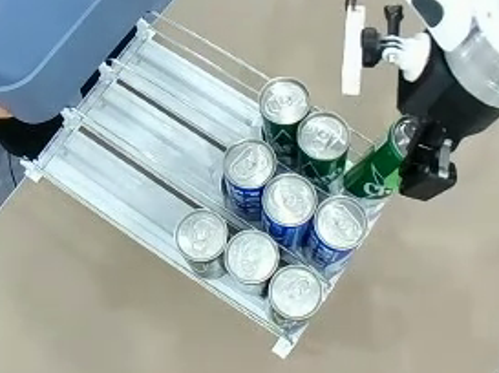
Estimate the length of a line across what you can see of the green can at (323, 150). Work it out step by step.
Real span ≈ 4.8 cm
Opposite edges: (298, 150), (348, 150)
Span in the image = 348 − 298 = 50 px
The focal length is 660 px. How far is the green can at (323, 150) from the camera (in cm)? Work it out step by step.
Distance = focal length × real span / span in the image = 660 × 4.8 / 50 = 63.4 cm
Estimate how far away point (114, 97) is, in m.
0.802
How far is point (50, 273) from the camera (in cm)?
75.6
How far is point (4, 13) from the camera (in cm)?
55.4
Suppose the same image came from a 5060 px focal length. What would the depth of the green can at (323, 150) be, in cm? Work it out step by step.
Distance = focal length × real span / span in the image = 5060 × 4.8 / 50 = 485.8 cm
